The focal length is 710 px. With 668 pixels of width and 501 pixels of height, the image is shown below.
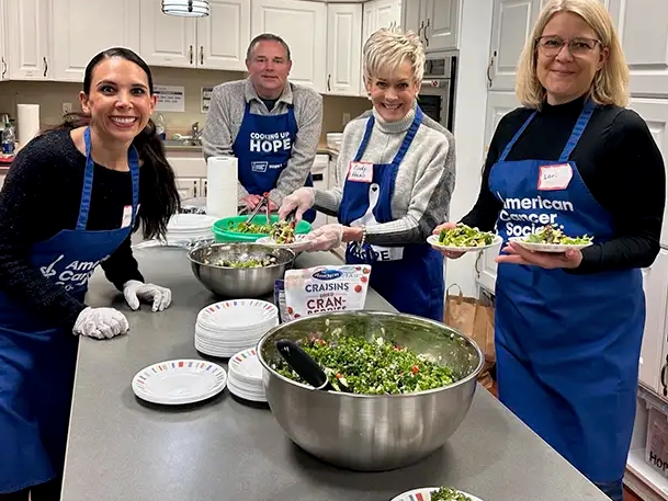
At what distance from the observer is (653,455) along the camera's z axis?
2748mm

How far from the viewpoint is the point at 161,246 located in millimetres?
2563

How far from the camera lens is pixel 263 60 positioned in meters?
2.99

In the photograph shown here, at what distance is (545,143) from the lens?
1900 mm

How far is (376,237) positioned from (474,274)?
197 cm

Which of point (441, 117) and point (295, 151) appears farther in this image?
point (441, 117)

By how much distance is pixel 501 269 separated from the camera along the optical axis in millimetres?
2027

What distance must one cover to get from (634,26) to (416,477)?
7.01 feet

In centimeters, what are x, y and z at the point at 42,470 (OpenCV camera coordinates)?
(-73, 55, 176)

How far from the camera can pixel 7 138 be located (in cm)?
474

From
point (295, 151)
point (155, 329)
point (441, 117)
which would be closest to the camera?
point (155, 329)

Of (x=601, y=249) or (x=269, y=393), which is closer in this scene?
(x=269, y=393)

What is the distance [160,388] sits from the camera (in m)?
1.35

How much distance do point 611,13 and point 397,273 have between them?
137 cm

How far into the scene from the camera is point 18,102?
5.53 meters

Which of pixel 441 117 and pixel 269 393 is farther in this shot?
pixel 441 117

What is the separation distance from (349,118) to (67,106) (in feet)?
7.90

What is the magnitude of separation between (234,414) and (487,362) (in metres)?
2.35

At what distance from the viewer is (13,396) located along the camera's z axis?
1732 mm

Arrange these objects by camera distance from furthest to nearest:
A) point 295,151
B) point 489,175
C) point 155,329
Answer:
point 295,151 > point 489,175 > point 155,329

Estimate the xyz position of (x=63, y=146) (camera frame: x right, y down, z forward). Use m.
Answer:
(-0.64, -0.25, 1.67)

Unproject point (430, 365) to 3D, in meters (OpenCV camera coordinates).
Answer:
(0.17, 0.20, 1.25)

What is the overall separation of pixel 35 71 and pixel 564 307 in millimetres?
4580
